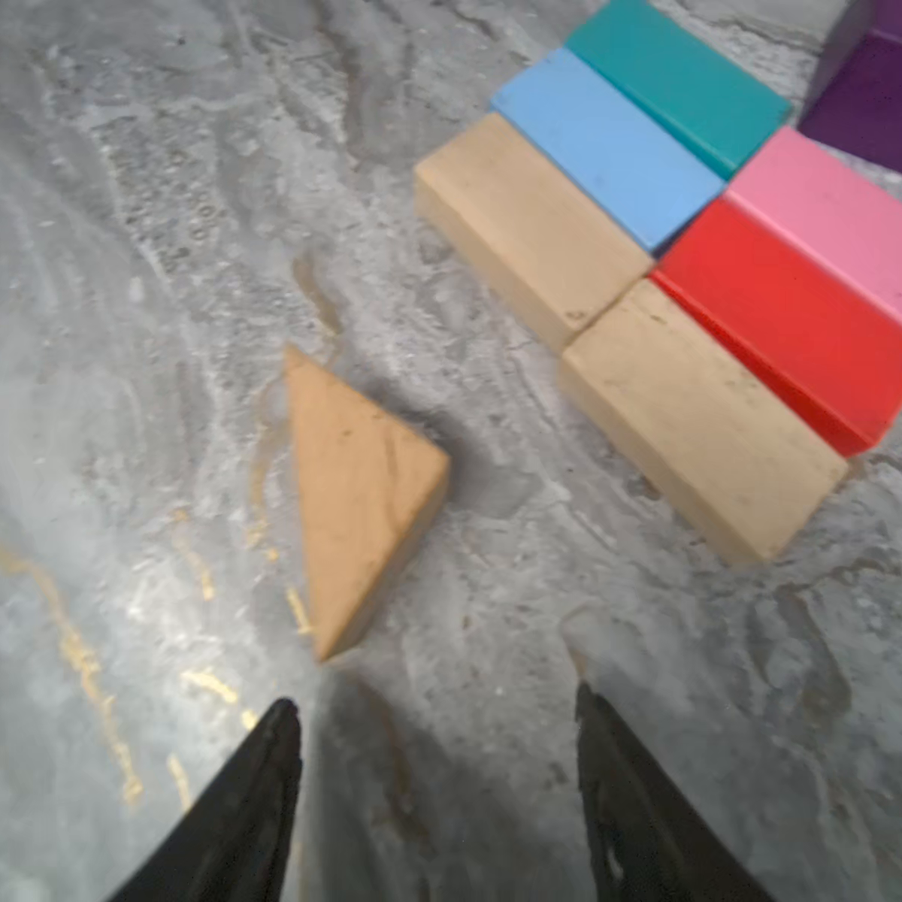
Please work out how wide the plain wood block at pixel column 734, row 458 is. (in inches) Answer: About 1.3 inches.
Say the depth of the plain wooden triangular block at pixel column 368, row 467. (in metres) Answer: Around 0.098 metres.
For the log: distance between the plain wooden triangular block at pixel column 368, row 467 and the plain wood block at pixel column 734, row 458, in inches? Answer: That's roughly 3.1 inches.
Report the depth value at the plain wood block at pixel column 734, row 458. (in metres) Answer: Around 0.111 metres.
